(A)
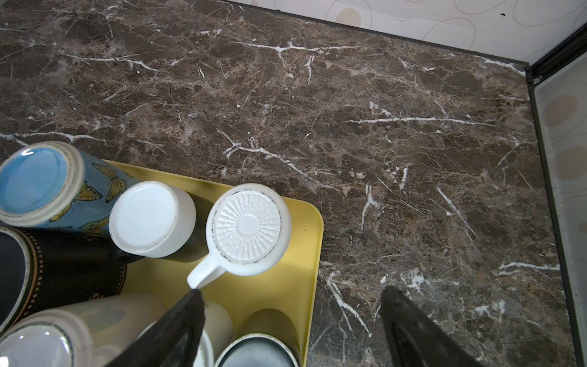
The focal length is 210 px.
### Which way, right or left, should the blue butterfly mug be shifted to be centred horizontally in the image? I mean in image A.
right

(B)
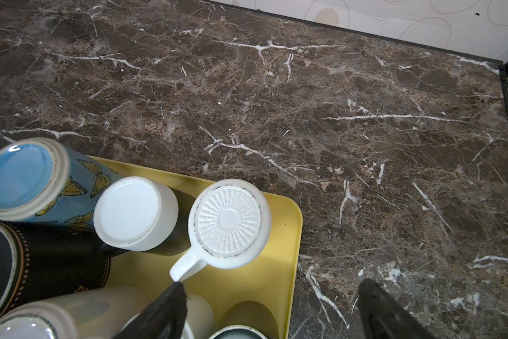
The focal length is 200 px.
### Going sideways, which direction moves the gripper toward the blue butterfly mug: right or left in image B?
left

